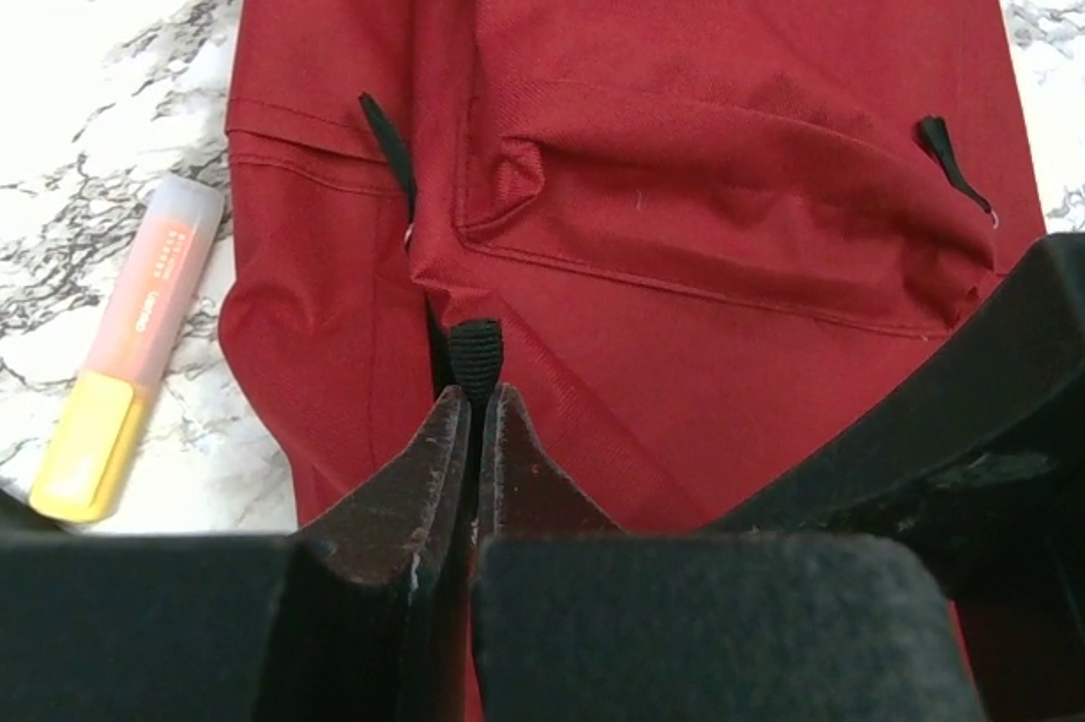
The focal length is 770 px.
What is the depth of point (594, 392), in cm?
24.7
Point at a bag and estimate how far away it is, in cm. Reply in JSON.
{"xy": [681, 64], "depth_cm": 25.9}
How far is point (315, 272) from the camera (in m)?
0.236
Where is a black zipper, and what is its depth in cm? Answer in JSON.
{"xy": [932, 126], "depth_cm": 31.4}
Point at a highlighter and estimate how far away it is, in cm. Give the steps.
Pixel: (89, 456)
Endpoints: (63, 520), (197, 184)
Size in pixels = √((197 - 63)² + (520 - 184)²) = 362 px
Actual size ≈ 11.8 cm
Depth = focal length · actual size / size in pixels = 770 · 11.8 / 362 = 25.1 cm
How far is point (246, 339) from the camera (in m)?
0.224
